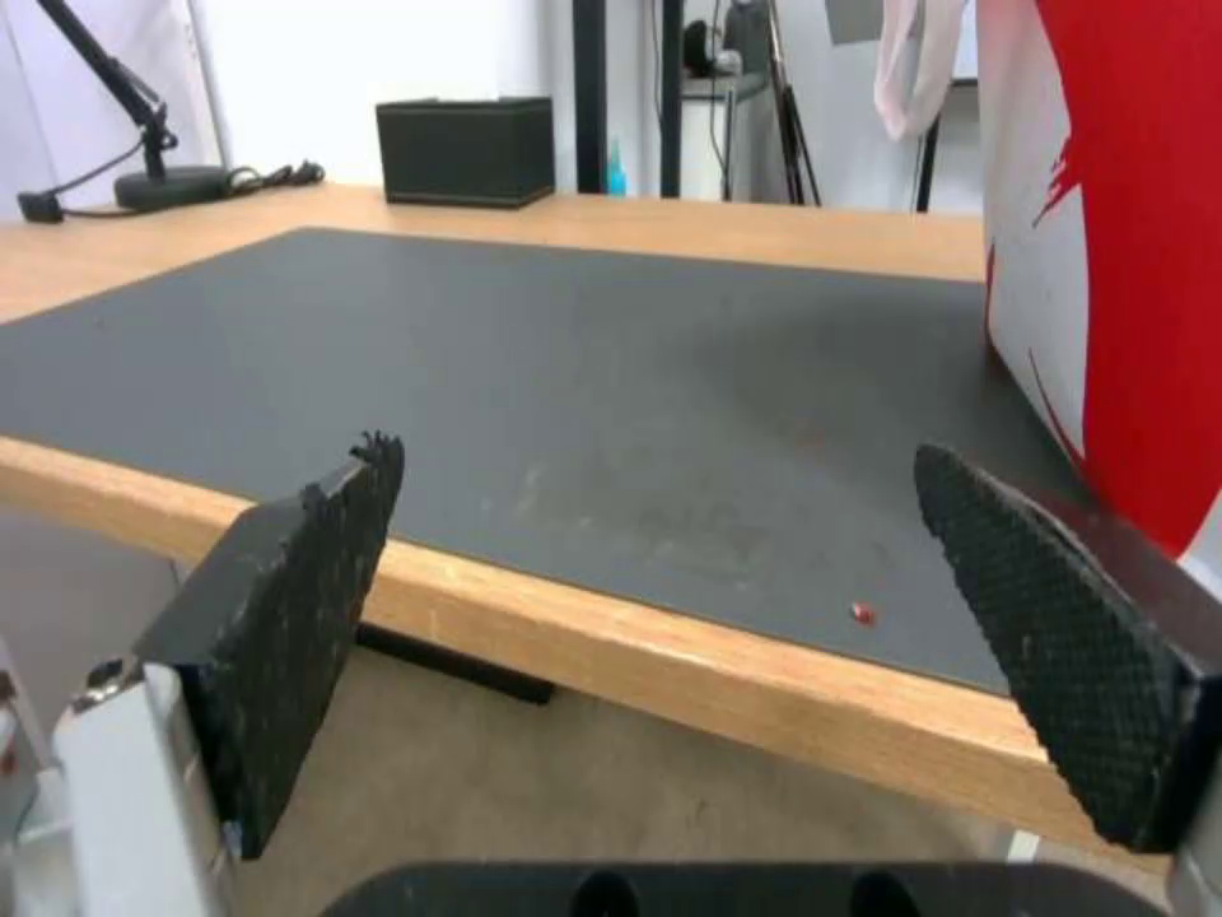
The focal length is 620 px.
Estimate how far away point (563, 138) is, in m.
1.122
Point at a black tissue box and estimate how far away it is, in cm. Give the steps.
Location: (477, 154)
Edges: (381, 155), (553, 152)
Span in pixels = √((553 − 381)² + (155 − 152)²) = 172 px
True span ≈ 22.8 cm
Distance = focal length × true span / span in pixels = 620 × 22.8 / 172 = 82.2 cm
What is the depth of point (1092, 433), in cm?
25.3
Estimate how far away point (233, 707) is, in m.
0.074
